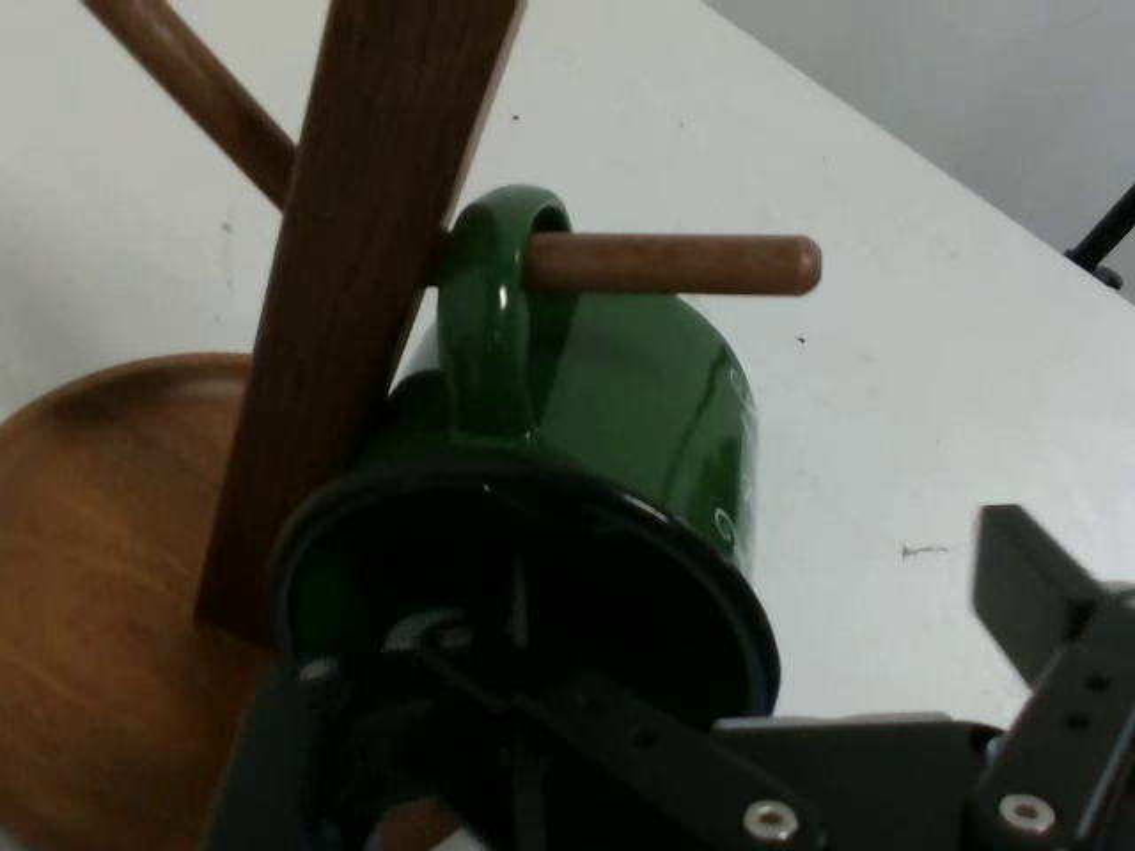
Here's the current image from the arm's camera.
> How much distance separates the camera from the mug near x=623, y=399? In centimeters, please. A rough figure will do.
Approximately 18 centimeters
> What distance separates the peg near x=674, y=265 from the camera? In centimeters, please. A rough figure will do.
Approximately 16 centimeters
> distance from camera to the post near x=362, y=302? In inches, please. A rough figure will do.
Approximately 7 inches
